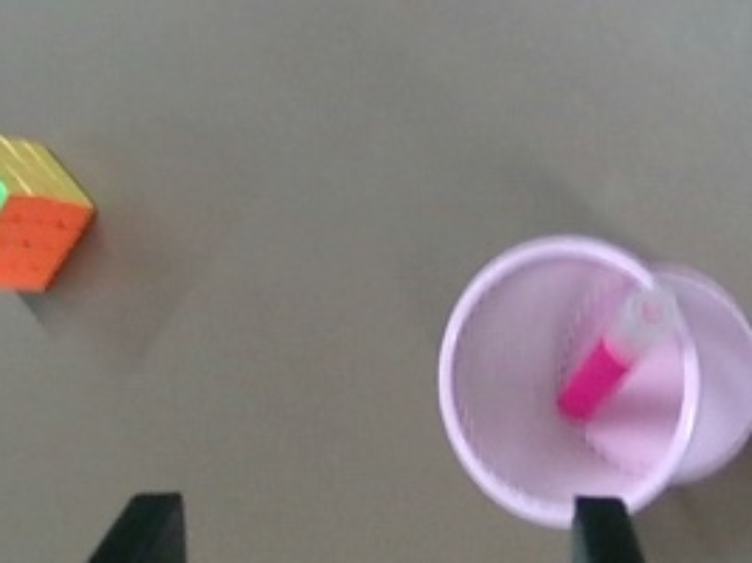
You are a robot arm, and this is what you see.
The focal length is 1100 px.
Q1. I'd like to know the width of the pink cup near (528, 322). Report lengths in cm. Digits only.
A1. 8.7

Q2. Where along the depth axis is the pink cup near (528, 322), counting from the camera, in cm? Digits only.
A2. 40.9

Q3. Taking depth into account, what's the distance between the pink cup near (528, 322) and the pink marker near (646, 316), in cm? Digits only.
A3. 8.9

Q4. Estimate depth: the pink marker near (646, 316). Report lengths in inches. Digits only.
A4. 12.9

